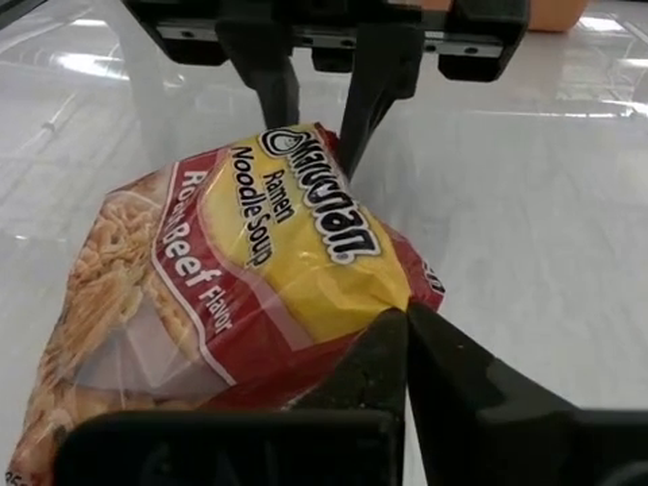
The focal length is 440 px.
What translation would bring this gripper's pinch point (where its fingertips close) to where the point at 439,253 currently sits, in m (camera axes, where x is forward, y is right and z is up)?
(0.101, 0.037, 0.014)

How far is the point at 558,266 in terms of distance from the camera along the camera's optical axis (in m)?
0.204

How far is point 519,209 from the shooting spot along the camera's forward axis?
0.234 metres

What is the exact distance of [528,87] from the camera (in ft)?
1.129

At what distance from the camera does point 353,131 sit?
0.649 feet

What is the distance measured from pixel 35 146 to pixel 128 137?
4.8 cm

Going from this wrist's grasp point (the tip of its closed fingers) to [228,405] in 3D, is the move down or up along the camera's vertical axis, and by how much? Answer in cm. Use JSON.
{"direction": "down", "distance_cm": 2.1}

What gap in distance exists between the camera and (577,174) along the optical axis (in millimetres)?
260

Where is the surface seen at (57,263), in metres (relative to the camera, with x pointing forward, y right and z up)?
(0.197, -0.114, -0.009)

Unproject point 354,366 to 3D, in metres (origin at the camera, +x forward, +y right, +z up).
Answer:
(0.070, 0.005, -0.020)

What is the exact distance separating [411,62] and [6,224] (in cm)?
20.1

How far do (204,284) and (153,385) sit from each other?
0.028 metres

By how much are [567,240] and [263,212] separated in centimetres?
16.6

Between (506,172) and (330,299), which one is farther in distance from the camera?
(506,172)

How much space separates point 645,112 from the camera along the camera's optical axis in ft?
1.058

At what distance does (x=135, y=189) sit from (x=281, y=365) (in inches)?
3.73

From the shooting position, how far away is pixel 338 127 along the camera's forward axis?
11.28 inches

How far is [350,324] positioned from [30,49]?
0.374 m

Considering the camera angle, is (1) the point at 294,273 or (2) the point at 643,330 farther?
(2) the point at 643,330

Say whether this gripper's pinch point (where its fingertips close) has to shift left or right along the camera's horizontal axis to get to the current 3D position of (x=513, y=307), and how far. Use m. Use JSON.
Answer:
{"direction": "right", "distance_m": 0.064}

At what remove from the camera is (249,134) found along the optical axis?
27.6 centimetres

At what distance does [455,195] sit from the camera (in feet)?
0.791

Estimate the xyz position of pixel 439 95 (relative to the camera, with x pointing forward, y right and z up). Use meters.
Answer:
(0.328, 0.088, 0.113)

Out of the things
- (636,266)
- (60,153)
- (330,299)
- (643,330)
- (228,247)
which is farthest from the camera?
(60,153)

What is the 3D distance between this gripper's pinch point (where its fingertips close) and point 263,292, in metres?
0.035

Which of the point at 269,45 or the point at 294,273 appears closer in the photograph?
the point at 294,273

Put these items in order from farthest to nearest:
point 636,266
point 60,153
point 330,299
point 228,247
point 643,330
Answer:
point 60,153
point 636,266
point 643,330
point 228,247
point 330,299
